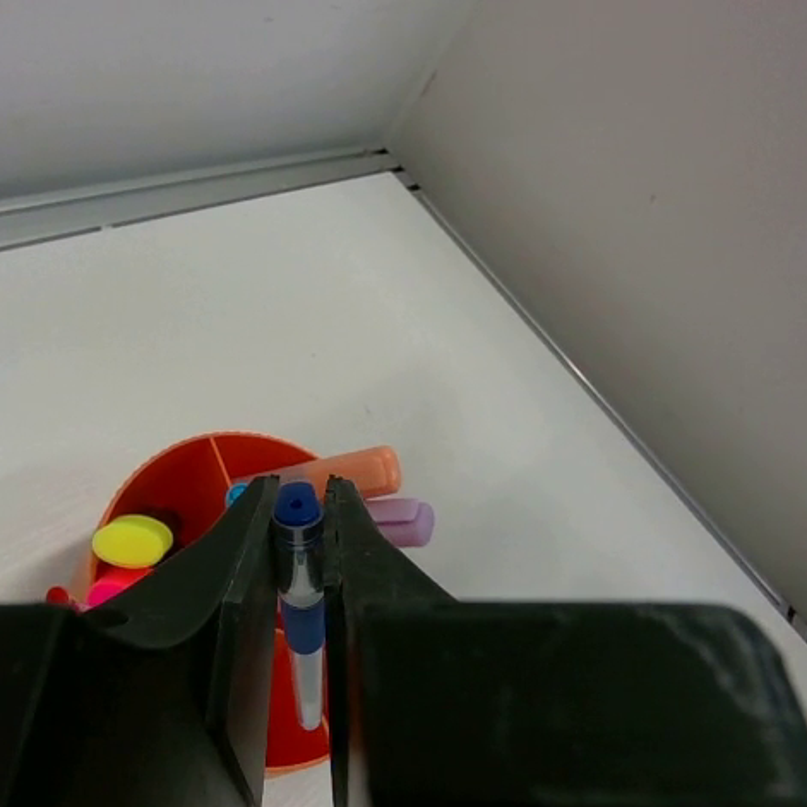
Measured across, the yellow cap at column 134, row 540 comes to 2.1 cm.
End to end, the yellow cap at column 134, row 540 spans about 3.0 cm.
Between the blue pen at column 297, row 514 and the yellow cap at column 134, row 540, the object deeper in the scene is the yellow cap.
